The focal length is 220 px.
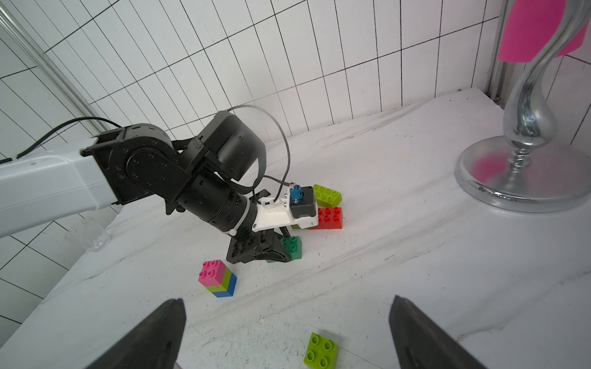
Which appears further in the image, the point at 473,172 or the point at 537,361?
the point at 473,172

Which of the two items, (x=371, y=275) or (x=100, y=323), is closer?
(x=371, y=275)

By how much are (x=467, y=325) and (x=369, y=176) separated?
0.271m

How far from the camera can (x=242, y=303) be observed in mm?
348

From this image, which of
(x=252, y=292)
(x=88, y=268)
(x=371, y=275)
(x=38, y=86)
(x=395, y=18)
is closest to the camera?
(x=371, y=275)

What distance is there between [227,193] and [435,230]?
12.23 inches

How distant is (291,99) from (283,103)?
0.096 feet

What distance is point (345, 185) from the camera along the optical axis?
466 millimetres

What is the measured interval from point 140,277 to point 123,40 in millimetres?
601

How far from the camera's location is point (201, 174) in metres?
0.260

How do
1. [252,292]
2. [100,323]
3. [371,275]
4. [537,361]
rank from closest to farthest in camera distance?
[537,361] → [371,275] → [252,292] → [100,323]

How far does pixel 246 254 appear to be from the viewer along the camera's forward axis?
30.1cm

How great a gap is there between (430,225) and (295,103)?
458 mm

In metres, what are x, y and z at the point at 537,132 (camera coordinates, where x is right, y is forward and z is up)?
(0.317, 0.300, 0.063)

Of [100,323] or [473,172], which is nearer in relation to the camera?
[473,172]

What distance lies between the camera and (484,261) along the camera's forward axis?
0.288m

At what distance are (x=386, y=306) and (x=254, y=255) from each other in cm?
18.5

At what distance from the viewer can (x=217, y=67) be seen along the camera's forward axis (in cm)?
60.5

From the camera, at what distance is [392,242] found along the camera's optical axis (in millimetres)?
345

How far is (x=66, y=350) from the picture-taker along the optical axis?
0.387 metres

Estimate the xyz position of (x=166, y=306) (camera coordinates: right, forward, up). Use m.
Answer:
(-0.051, 0.083, -0.045)

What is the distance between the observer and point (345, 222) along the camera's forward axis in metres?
0.399

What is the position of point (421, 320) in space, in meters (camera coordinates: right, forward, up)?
(0.045, 0.079, -0.045)
